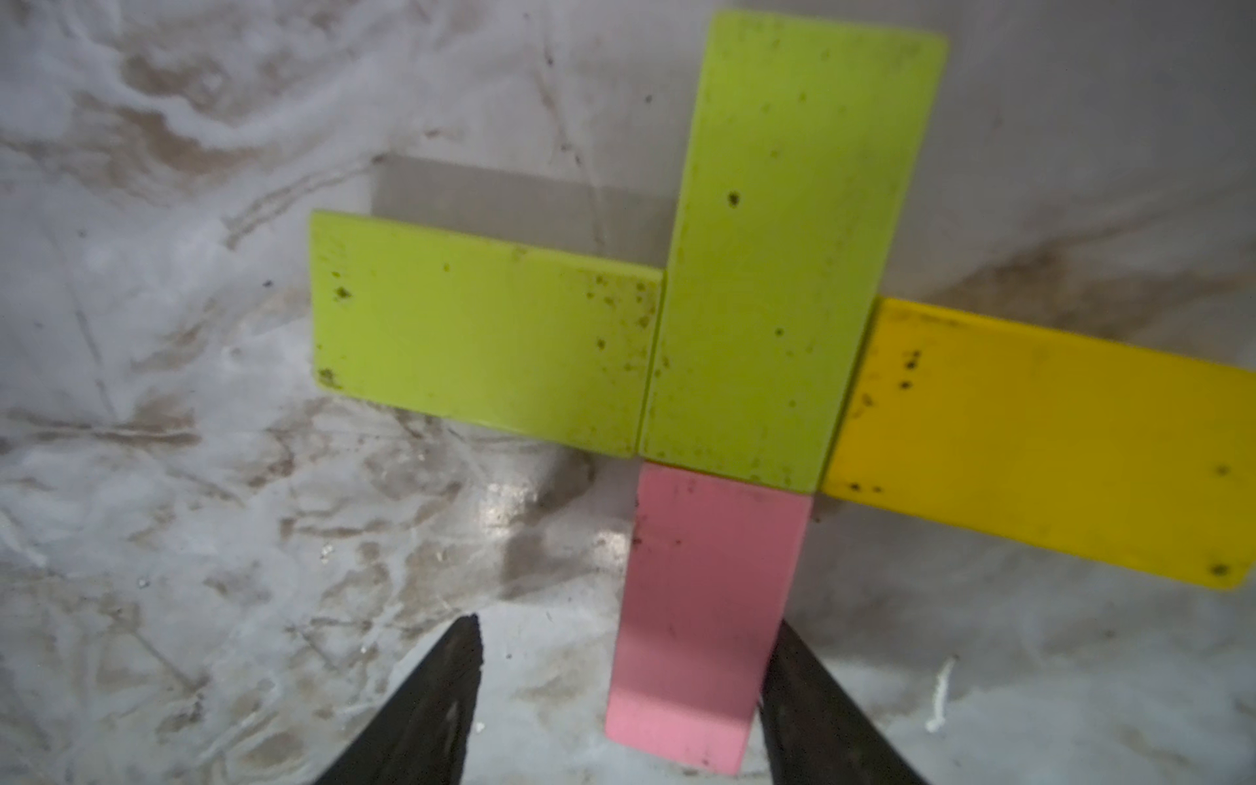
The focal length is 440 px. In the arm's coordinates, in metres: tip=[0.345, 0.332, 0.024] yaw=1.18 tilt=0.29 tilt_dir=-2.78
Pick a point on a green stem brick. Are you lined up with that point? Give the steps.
Green stem brick: pixel (795, 252)
Where the gripper would land: (621, 639)
Error right in the picture ≈ 0.027 m
Error up in the picture ≈ 0.075 m
Picture right, in the arm's axes = (cos(yaw), sin(yaw)) = (cos(1.18), sin(1.18)) = (0.381, 0.925)
Picture up, in the arm's axes = (-sin(yaw), cos(yaw)) = (-0.925, 0.381)
Move = error right × picture right + error up × picture up = 0.027 × (0.381, 0.925) + 0.075 × (-0.925, 0.381) = (-0.059, 0.054) m
Goal = tip + move = (0.345, 0.332) + (-0.059, 0.054) = (0.286, 0.386) m
Length of the move = √((-0.059)² + 0.054²) = 0.080 m
Lined up (within 0.02 m)? 0.080 ≥ 0.02, so no
